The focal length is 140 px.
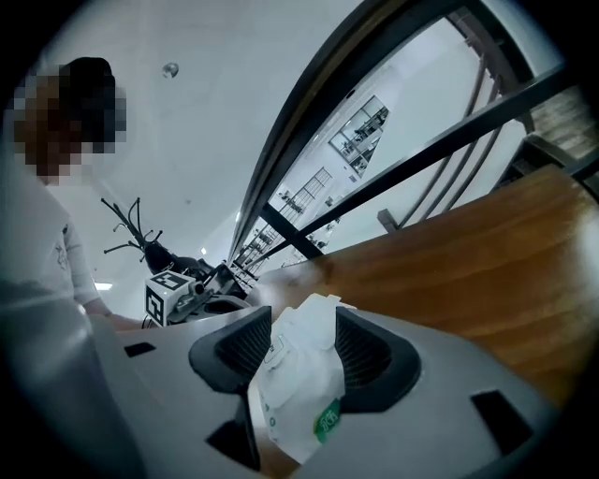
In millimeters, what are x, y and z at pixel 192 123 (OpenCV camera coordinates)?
(-2196, -2314, 1983)

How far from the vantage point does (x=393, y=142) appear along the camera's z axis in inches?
45.89

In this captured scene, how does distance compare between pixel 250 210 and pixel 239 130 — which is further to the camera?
pixel 239 130

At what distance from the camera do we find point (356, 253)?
0.809 feet

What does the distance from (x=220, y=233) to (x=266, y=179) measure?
5.324 metres

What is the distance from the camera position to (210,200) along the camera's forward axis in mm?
3942

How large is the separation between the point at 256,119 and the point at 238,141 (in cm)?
85.7

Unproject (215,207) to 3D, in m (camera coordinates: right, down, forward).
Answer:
(-2.790, -0.992, 4.220)

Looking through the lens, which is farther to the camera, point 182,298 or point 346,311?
point 182,298

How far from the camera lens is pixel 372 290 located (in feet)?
0.532

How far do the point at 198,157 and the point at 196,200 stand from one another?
1.259 metres

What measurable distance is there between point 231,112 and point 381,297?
13.864 feet

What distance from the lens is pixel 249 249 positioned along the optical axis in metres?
5.305

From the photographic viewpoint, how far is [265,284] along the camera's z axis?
0.579 m

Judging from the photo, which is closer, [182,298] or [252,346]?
[252,346]

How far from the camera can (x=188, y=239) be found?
390.7 cm

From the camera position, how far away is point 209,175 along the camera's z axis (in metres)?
3.563

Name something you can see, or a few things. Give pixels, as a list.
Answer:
- wooden table [468, 272]
- coat stand [130, 230]
- white wet wipes pack [300, 384]
